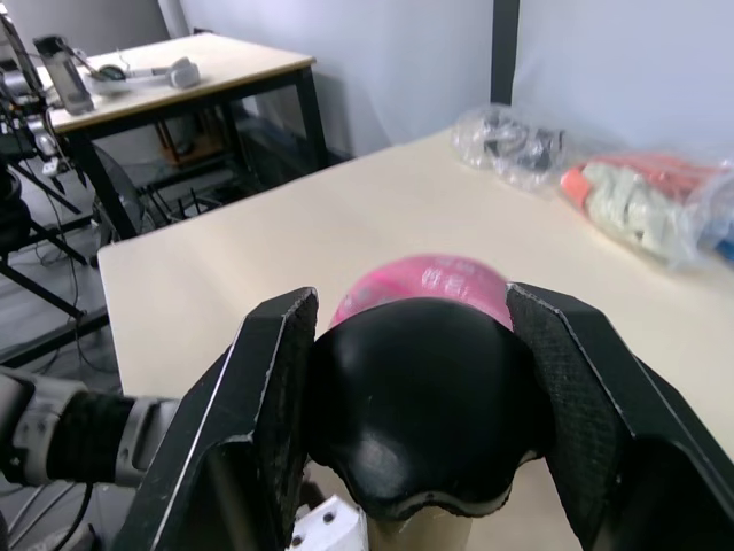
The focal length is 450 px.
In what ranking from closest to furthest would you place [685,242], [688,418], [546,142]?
1. [688,418]
2. [685,242]
3. [546,142]

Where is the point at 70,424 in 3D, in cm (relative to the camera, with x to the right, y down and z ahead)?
(-19.5, 10.1, 29.1)

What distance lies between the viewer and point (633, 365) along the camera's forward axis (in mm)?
62

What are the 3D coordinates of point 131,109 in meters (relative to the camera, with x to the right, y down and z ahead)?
(-0.692, -0.471, 1.307)

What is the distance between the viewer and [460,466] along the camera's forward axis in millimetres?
67

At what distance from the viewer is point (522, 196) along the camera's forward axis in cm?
71.0

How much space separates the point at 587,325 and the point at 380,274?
0.268 meters

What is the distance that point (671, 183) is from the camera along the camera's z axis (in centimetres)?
57.6

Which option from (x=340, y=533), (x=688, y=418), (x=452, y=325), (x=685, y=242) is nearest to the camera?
(x=688, y=418)

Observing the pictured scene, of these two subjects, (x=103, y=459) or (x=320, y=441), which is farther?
(x=103, y=459)

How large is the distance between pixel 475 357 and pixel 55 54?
1.574m

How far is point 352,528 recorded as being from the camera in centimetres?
23.9

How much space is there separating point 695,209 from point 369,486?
60.6 cm

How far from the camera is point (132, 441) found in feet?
0.968

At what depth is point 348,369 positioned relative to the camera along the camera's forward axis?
0.077 m

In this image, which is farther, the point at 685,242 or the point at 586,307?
the point at 685,242

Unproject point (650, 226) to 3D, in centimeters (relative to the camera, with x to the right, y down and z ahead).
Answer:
(33.5, -5.2, 52.6)

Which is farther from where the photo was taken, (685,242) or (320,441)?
(685,242)

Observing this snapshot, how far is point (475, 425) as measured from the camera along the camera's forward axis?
0.225ft

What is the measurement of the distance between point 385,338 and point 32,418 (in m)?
0.311

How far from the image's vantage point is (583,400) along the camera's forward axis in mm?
64

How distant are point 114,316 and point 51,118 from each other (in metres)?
1.040
